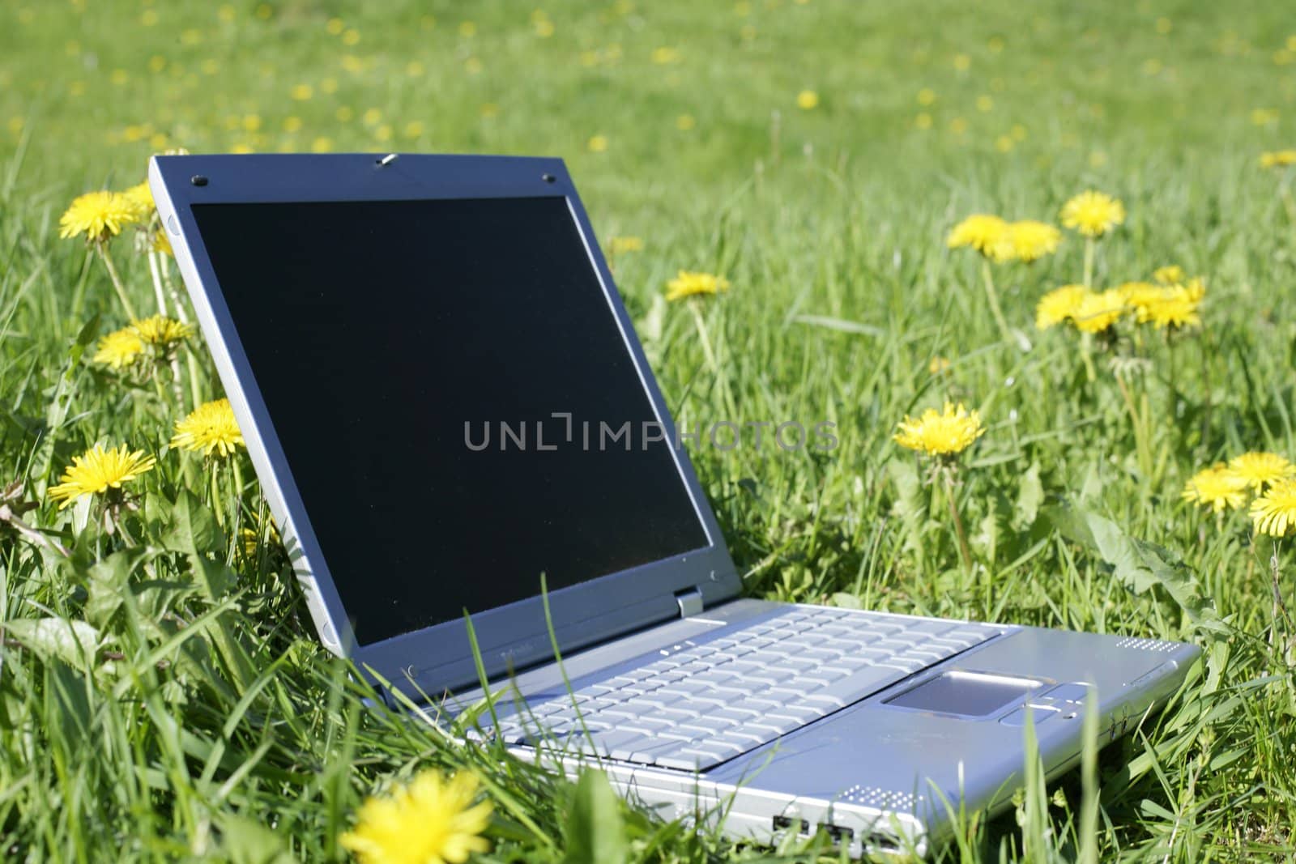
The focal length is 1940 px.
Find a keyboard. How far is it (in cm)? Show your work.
Location: (738, 684)
Edge pixels: (500, 738), (998, 630)
Span in the image = √((998 − 500)² + (738 − 630)²) = 510 px
Actual span ≈ 24.1 cm
Depth = focal length × actual span ÷ span in the image = 1940 × 24.1 ÷ 510 = 91.7 cm
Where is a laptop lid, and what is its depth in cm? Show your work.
Location: (440, 403)
Edge pixels: (248, 159), (621, 631)
Span in the image = √((621 − 248)² + (631 − 159)²) = 602 px
Actual span ≈ 30.6 cm
Depth = focal length × actual span ÷ span in the image = 1940 × 30.6 ÷ 602 = 98.6 cm
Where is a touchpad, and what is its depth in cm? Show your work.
Location: (965, 693)
Edge pixels: (884, 702), (1042, 683)
Span in the image = √((1042 − 884)² + (702 − 683)²) = 159 px
Actual span ≈ 7.5 cm
Depth = focal length × actual span ÷ span in the image = 1940 × 7.5 ÷ 159 = 91.5 cm
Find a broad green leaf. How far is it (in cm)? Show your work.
Location: (1138, 563)
Edge pixels: (1050, 508), (1221, 624)
Span in the image = √((1221 − 1050)² + (624 − 508)²) = 207 px
Actual span ≈ 11.3 cm
Depth = focal length × actual span ÷ span in the image = 1940 × 11.3 ÷ 207 = 105.9 cm
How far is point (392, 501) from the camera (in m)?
0.94
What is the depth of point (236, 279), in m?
0.93
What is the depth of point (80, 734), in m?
0.79
